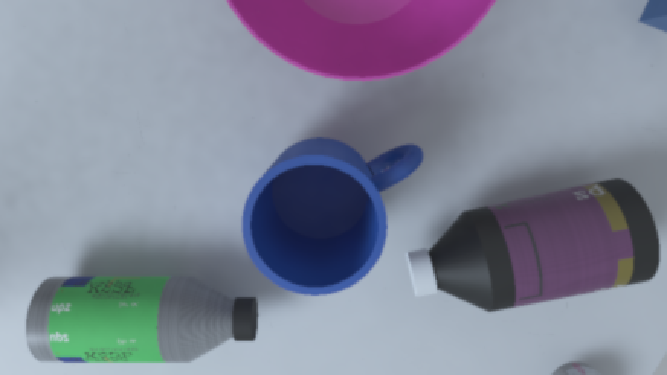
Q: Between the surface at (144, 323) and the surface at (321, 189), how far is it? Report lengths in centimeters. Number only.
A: 14.6
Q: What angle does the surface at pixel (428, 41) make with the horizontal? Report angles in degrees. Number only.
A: 62
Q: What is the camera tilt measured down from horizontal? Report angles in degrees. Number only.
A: 79
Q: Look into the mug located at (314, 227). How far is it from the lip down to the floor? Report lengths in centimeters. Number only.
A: 9.1
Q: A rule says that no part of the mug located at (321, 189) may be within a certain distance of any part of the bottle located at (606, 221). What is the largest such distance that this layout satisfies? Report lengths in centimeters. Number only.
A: 2.9
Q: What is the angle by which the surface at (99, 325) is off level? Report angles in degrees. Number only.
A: 18
